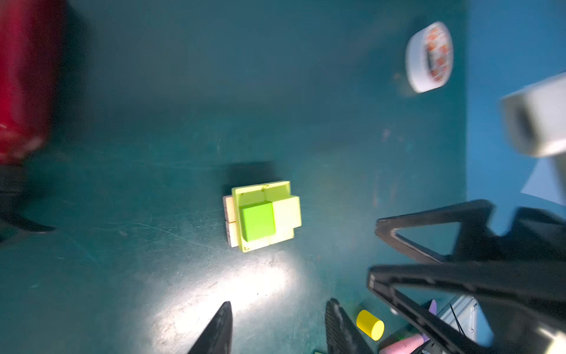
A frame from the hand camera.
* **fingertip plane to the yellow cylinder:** 12.9 cm.
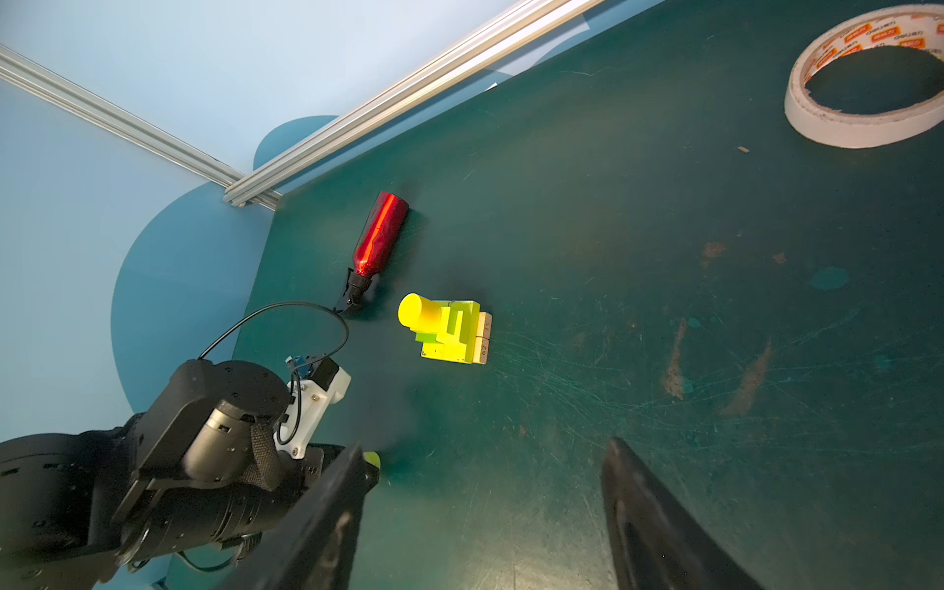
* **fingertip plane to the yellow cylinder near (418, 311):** 20.4 cm.
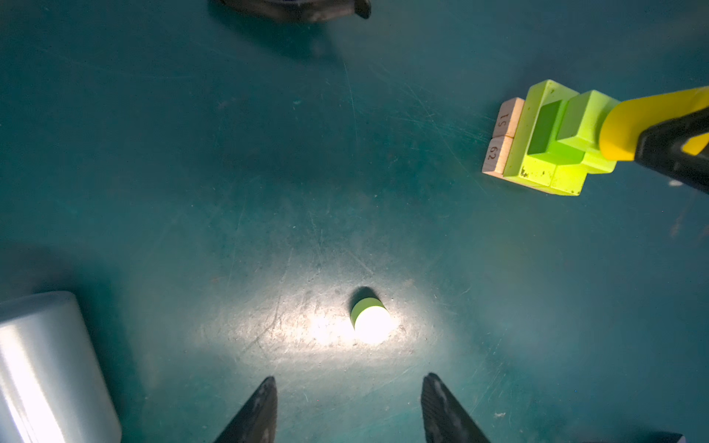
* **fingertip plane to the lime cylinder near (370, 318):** 8.2 cm.
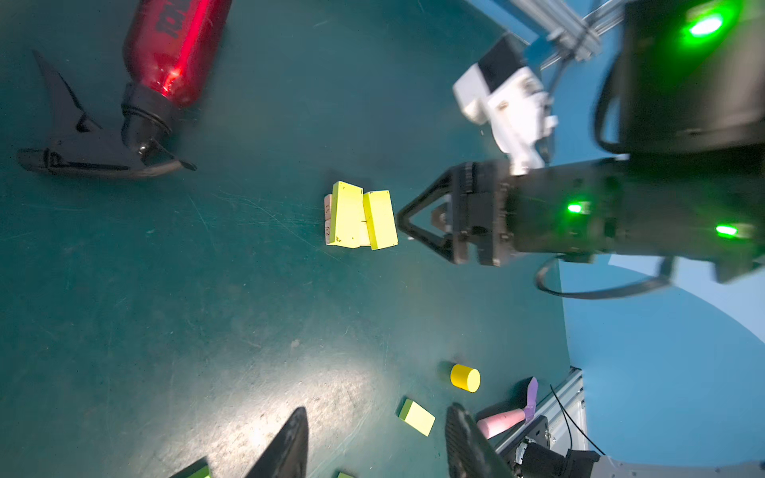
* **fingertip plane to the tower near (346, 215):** 21.0 cm.
